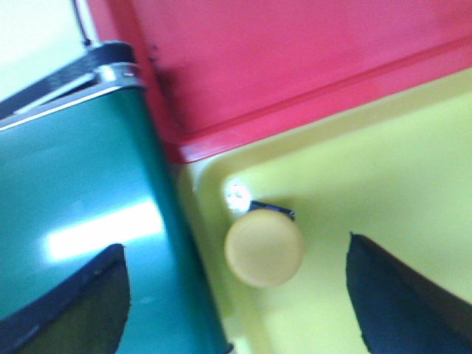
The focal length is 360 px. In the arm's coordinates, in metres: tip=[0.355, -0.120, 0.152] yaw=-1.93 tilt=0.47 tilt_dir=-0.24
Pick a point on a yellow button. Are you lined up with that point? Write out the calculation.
Yellow button: pixel (263, 248)
Where the gripper would land: (249, 248)
Error right in the picture: about 0.007 m
Error up in the picture: about -0.001 m
Picture right, in the arm's axes = (cos(yaw), sin(yaw)) = (cos(-1.93), sin(-1.93)) = (-0.352, -0.936)
Picture up, in the arm's axes = (-sin(yaw), cos(yaw)) = (0.936, -0.352)
Move = error right * picture right + error up * picture up = 0.007 * (-0.352, -0.936) + (-0.001) * (0.936, -0.352) = (-0.003, -0.006) m
New position = tip + move = (0.355, -0.120) + (-0.003, -0.006) = (0.352, -0.126) m
Length of the move = sqrt((-0.003)^2 + (-0.006)^2) = 0.007 m
Lined up (within 0.02 m)? 0.007 < 0.02, so yes
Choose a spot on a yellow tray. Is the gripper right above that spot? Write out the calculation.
Yellow tray: pixel (383, 169)
Where the gripper would land: (249, 248)
Error right in the picture: about 0.088 m
Error up in the picture: about 0.043 m
Picture right, in the arm's axes = (cos(yaw), sin(yaw)) = (cos(-1.93), sin(-1.93)) = (-0.352, -0.936)
Picture up, in the arm's axes = (-sin(yaw), cos(yaw)) = (0.936, -0.352)
Move = error right * picture right + error up * picture up = 0.088 * (-0.352, -0.936) + 0.043 * (0.936, -0.352) = (0.009, -0.098) m
New position = tip + move = (0.355, -0.120) + (0.009, -0.098) = (0.364, -0.218) m
Length of the move = sqrt(0.009^2 + (-0.098)^2) = 0.098 m
Lined up (within 0.02 m)? 0.098 >= 0.02, so no
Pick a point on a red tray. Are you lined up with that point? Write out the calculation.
Red tray: pixel (295, 60)
Where the gripper would land: (249, 248)
Error right in the picture: about 0.032 m
Error up in the picture: about 0.120 m
Picture right, in the arm's axes = (cos(yaw), sin(yaw)) = (cos(-1.93), sin(-1.93)) = (-0.352, -0.936)
Picture up, in the arm's axes = (-sin(yaw), cos(yaw)) = (0.936, -0.352)
Move = error right * picture right + error up * picture up = 0.032 * (-0.352, -0.936) + 0.120 * (0.936, -0.352) = (0.101, -0.072) m
New position = tip + move = (0.355, -0.120) + (0.101, -0.072) = (0.456, -0.192) m
Length of the move = sqrt(0.101^2 + (-0.072)^2) = 0.124 m
Lined up (within 0.02 m)? 0.124 >= 0.02, so no
